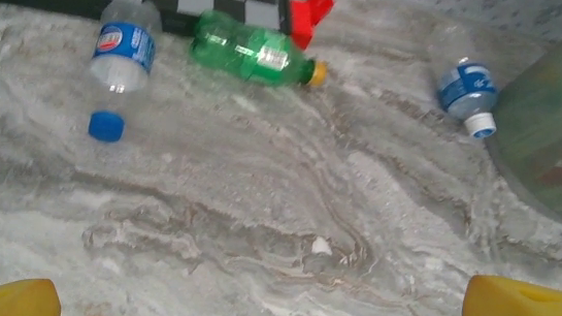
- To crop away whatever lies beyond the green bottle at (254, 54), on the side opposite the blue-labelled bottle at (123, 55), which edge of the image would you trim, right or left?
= right
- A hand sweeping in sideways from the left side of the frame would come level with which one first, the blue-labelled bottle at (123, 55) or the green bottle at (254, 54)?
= the blue-labelled bottle
